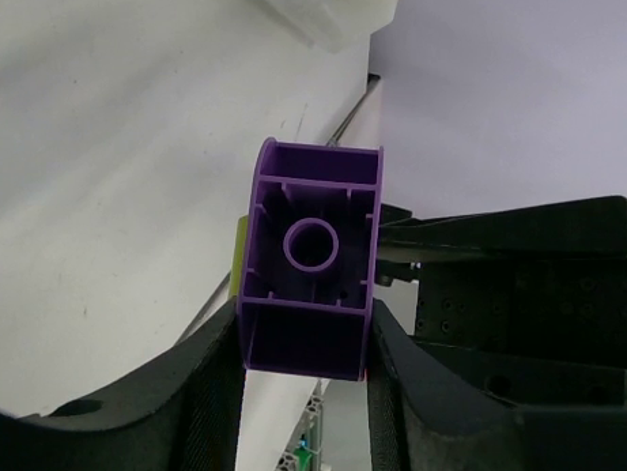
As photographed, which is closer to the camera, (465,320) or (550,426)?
(550,426)

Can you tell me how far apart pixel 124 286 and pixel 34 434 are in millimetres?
326

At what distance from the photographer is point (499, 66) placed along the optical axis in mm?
713

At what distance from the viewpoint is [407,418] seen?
0.236 feet

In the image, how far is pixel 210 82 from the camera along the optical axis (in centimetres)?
37.9

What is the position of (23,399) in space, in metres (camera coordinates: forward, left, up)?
(0.292, 0.159, -0.090)

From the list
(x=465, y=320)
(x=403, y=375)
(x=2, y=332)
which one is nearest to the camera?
(x=403, y=375)

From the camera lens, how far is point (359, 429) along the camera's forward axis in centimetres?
131.6

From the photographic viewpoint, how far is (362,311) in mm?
125

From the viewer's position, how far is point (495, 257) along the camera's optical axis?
8.13 inches

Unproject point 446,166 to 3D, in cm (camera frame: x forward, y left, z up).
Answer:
(85.5, -21.5, 11.1)

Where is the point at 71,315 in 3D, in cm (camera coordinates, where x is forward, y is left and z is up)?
(31.0, 14.0, -4.6)

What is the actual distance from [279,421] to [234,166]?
51.6cm

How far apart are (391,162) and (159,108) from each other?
603mm

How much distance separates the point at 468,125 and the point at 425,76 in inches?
3.91

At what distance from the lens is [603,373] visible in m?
0.17

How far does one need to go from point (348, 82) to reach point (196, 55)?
1.150 feet

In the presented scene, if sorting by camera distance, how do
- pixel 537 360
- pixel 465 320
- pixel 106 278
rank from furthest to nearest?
pixel 106 278
pixel 465 320
pixel 537 360

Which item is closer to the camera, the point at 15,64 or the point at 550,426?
the point at 550,426

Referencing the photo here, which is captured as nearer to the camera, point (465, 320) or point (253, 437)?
point (465, 320)

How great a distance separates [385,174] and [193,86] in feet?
1.93

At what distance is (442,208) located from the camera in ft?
3.00

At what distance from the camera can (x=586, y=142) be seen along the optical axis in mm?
733
